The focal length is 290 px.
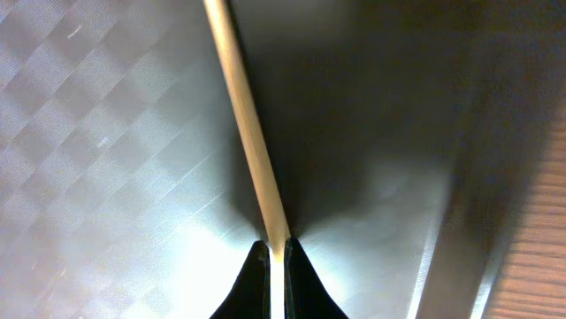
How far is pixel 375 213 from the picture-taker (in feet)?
0.318

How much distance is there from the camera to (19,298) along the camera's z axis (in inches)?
4.77

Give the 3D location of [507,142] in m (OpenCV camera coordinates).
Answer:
(0.071, -0.005, 0.088)

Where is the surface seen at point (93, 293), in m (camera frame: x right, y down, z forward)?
(-0.078, 0.056, 0.118)

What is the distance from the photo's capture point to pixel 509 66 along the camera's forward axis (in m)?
0.083

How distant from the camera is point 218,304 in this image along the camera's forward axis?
11.4cm

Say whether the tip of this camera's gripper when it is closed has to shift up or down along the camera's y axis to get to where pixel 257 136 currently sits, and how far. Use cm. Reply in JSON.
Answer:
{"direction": "up", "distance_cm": 4.1}

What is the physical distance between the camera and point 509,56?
82 mm

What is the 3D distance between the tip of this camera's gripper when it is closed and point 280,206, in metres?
0.019

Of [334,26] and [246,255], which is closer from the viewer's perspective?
[334,26]

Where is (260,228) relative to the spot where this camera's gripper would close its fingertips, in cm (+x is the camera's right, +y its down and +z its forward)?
(-0.7, -1.0, 0.8)

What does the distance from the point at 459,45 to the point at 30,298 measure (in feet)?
0.612

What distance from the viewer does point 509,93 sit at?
3.33 inches

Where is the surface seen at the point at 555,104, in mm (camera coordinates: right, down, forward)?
(82, -16, 85)

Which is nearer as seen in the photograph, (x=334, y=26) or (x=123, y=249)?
(x=334, y=26)

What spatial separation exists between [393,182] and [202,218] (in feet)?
0.221

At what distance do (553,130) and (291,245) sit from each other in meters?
0.088

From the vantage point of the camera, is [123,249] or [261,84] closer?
[261,84]

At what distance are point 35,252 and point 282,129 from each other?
0.367 ft

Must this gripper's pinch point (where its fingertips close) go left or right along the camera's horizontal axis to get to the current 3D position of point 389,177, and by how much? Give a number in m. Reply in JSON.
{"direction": "right", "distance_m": 0.036}

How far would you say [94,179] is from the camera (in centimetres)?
10.4

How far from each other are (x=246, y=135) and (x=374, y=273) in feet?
0.220

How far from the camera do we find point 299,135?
0.092 metres

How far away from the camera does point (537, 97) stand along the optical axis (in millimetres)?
84

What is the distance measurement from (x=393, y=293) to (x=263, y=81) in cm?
8.8
